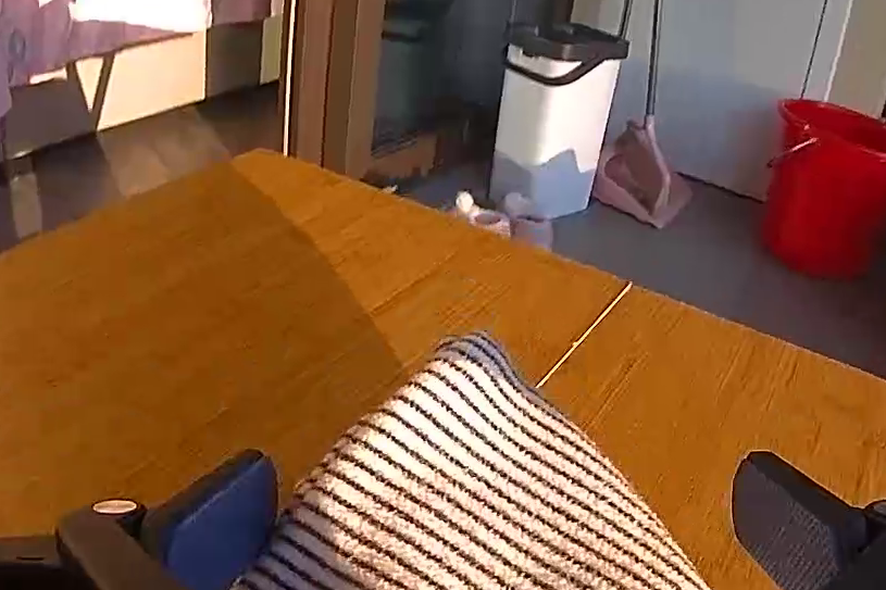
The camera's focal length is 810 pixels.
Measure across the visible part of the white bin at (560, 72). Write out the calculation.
Physical span ~ 23.1 cm
Edges: (502, 106), (605, 131)
Apparent span = sqrt((605 - 502)**2 + (131 - 106)**2) = 106 px
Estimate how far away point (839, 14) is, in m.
1.744
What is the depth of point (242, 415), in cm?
31.5
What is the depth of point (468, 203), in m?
1.535
